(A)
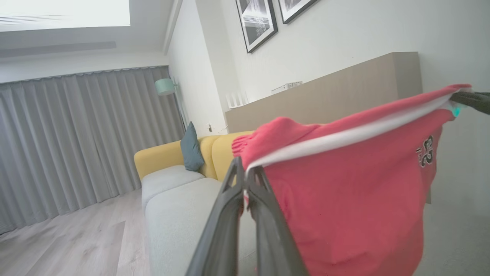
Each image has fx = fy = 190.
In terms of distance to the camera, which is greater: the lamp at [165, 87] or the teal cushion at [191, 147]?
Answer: lamp
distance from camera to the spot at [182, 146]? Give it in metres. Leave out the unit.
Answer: 2.10
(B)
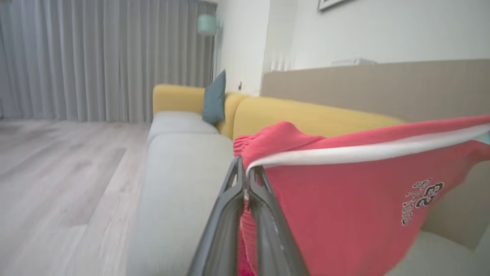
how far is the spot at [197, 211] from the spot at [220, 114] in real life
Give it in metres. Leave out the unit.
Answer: 1.23
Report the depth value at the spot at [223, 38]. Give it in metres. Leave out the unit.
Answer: 2.80
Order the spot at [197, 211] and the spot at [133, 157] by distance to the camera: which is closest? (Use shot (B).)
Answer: spot at [197, 211]
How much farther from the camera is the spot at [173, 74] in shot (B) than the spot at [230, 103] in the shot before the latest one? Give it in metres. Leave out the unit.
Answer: 1.22
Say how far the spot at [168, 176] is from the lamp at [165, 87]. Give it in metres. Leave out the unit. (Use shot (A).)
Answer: 1.72
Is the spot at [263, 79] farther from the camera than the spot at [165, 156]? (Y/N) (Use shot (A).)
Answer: N.
